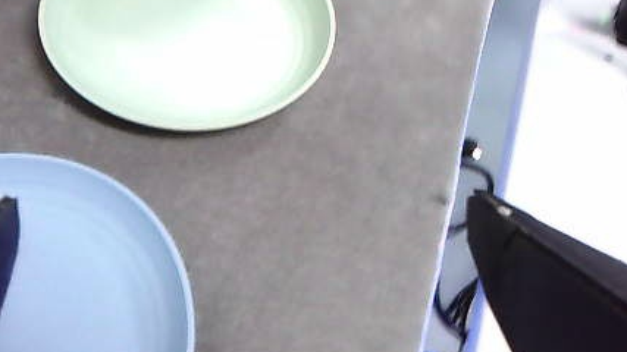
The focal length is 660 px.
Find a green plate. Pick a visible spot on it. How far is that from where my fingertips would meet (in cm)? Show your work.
Where the fingertips would meet: at (244, 215), depth ≈ 13.3 cm
Green plate: at (176, 43), depth ≈ 46.5 cm
Ahead = object depth - fingertip depth = 46.5 - 13.3 = 33.2 cm
Right of the fingertips ≈ -4.7 cm
Down from the fingertips ≈ -5.4 cm
Straight-line distance = sqrt(ahead^2 + right^2 + down^2) = sqrt(33.2^2 + (-4.7)^2 + (-5.4)^2) = 34.0 cm
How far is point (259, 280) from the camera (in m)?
0.363
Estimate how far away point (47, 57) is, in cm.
45.1
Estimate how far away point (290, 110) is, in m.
0.437
